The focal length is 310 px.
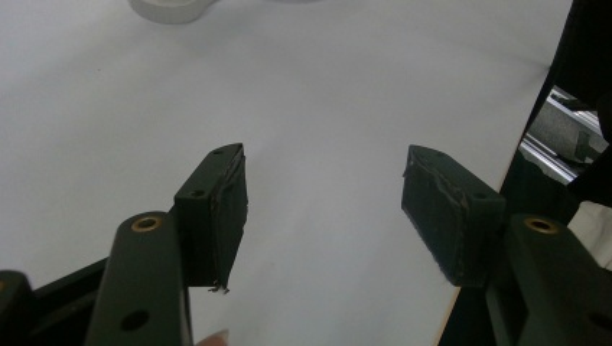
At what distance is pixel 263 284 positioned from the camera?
0.568 feet

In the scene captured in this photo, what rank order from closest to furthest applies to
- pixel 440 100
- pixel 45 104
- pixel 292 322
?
1. pixel 292 322
2. pixel 45 104
3. pixel 440 100

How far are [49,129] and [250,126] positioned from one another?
0.391ft

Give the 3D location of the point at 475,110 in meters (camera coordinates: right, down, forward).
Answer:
(0.157, -0.057, 0.286)

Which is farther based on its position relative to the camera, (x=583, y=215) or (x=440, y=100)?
(x=583, y=215)

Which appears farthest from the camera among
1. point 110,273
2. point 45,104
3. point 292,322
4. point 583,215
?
point 583,215

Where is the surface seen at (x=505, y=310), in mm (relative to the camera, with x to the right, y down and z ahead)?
(43, 30, 67)

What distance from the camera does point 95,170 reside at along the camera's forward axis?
0.180m

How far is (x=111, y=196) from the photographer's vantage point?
0.175 meters

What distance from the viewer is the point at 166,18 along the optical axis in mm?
240

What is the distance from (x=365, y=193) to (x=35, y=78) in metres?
0.227

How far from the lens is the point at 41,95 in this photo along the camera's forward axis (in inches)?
7.58

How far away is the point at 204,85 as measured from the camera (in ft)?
0.739

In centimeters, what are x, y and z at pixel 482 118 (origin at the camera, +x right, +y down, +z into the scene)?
(16.2, -4.9, 28.2)

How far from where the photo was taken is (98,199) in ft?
0.568

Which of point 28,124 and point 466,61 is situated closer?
point 28,124

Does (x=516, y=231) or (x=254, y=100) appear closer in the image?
(x=516, y=231)

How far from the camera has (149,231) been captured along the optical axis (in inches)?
2.88

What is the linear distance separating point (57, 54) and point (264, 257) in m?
0.195

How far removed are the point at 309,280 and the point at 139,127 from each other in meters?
0.143

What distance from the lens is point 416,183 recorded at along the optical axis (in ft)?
0.330

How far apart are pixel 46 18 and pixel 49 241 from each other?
16.5cm

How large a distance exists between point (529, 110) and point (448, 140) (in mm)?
116
